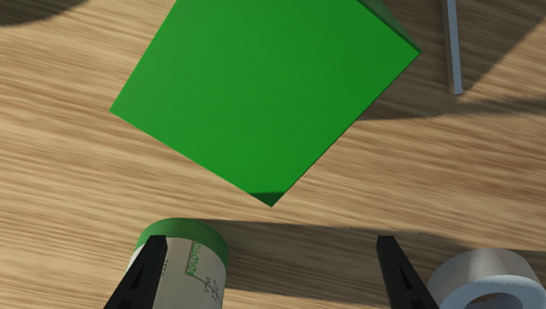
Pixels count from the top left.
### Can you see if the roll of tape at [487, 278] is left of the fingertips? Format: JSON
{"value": false}

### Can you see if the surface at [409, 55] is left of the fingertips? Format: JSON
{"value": false}

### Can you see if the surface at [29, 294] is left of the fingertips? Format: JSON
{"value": true}

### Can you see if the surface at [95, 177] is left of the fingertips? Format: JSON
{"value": true}

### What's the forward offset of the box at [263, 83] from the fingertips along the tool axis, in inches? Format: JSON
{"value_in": 0.8}

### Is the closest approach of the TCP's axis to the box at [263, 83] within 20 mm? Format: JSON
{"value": false}

